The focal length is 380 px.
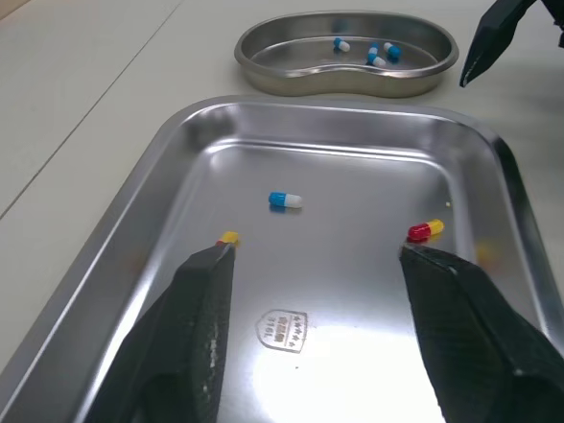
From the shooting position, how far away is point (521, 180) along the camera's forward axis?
19.0 cm

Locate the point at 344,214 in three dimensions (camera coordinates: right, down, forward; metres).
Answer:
(0.036, 0.002, 0.215)

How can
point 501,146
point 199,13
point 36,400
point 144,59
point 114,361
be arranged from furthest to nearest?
1. point 199,13
2. point 144,59
3. point 501,146
4. point 36,400
5. point 114,361

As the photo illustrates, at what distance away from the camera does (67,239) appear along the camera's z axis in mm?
212

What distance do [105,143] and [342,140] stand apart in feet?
0.550

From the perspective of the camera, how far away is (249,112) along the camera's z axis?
0.840ft

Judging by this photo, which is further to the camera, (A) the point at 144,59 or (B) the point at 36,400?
(A) the point at 144,59

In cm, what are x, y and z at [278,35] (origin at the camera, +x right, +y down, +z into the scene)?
(-0.3, -16.1, 34.8)

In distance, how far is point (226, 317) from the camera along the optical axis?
8.8 centimetres

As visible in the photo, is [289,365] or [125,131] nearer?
[289,365]

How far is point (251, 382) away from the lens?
0.156 m

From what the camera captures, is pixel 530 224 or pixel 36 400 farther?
pixel 530 224

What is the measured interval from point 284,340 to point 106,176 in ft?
0.529

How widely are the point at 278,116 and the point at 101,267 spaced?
5.67 inches

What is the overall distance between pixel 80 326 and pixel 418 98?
263mm

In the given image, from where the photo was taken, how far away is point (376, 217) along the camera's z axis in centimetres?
21.3

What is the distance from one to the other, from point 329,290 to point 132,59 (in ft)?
0.983

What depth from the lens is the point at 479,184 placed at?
20.5 cm

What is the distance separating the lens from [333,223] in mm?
212

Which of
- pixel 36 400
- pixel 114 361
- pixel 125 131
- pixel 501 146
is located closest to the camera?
pixel 114 361

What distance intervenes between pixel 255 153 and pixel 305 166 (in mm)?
36

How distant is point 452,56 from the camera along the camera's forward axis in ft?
0.919

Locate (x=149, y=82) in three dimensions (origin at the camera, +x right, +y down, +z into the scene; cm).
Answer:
(-11.4, -11.1, 32.6)
